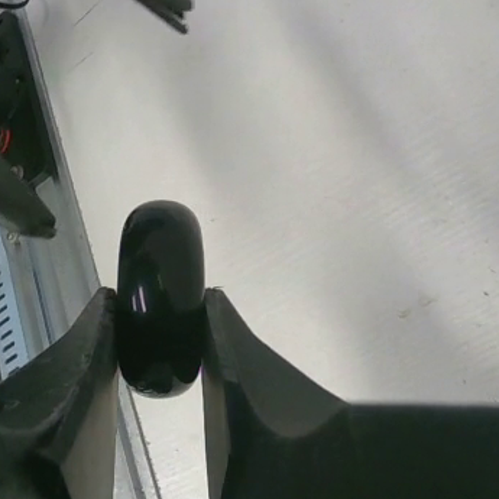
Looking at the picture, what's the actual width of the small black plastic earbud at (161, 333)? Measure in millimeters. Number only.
19
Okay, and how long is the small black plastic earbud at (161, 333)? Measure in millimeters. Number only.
46
